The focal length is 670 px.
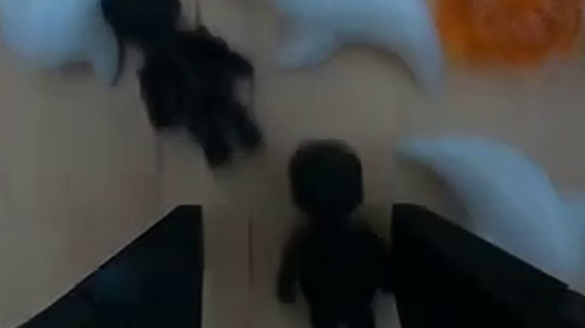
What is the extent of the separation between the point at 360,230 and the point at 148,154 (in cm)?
3.6

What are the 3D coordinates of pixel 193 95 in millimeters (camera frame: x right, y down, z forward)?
(-15, -11, 102)

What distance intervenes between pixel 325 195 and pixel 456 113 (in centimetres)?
2.6

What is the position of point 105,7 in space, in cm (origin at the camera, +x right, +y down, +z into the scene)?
(-2.9, -2.4, 10.1)

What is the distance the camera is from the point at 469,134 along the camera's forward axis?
0.113m

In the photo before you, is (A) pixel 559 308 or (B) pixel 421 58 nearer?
(A) pixel 559 308

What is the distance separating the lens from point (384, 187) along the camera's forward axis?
112mm

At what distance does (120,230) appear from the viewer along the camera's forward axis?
0.362 feet

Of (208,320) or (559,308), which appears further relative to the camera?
(208,320)

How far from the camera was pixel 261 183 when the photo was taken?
4.38 inches

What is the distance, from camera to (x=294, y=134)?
0.111m

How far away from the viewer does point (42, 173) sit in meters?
0.109

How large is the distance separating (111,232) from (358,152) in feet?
0.140

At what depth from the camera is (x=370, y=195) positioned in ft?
0.368

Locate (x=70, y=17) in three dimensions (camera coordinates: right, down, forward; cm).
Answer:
(-3.4, -2.3, 10.0)

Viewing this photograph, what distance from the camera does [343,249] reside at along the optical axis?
4.19 inches

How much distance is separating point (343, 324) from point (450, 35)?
4.9cm

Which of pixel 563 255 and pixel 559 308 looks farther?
pixel 563 255

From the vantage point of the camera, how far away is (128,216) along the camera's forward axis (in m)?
0.110

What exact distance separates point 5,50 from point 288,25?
0.048m

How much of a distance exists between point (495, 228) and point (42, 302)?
0.074m
